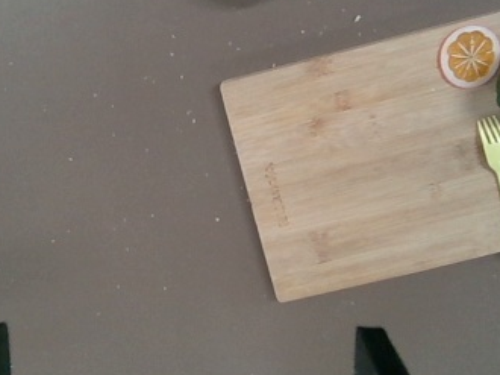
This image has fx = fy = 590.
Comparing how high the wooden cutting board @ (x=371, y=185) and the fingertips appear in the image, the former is higher.
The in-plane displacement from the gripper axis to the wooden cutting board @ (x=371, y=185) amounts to 15.8 centimetres to the right and 4.6 centimetres down.
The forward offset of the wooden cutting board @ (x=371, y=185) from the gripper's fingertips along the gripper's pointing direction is 41.1 centimetres.
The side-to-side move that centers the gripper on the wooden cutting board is 15.8 centimetres to the right.
